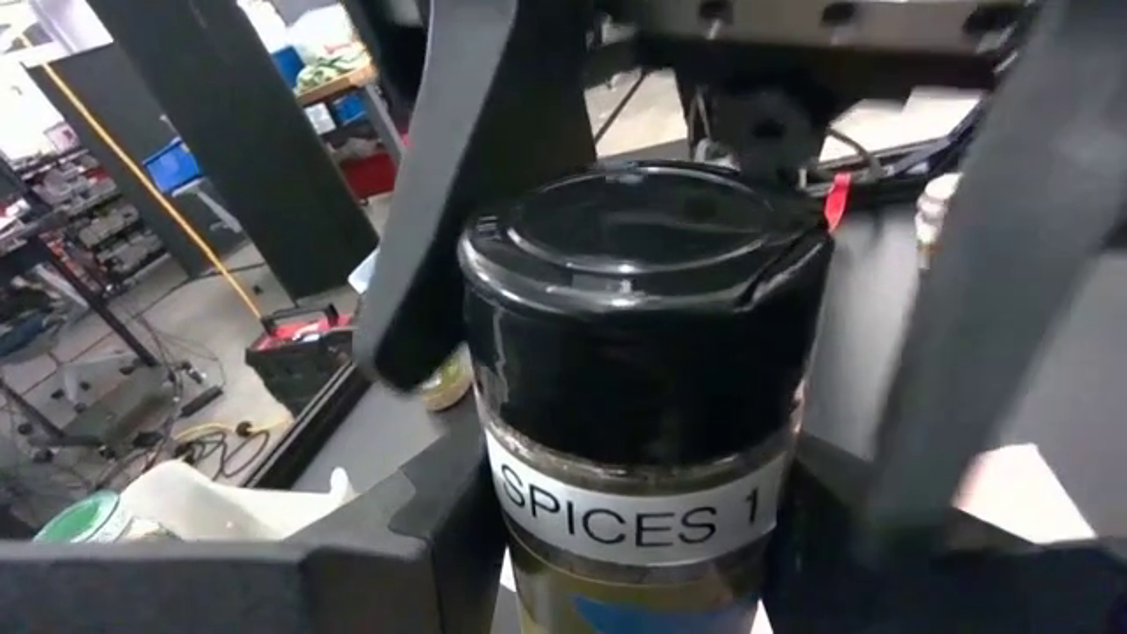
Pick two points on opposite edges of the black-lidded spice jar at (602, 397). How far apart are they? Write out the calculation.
Physical size ≈ 3.8 cm
Endpoints: (478, 397), (800, 397)
Size in the image = 800 − 478 = 322 px
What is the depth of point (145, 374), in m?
3.019
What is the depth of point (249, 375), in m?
2.790
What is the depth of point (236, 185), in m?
2.849
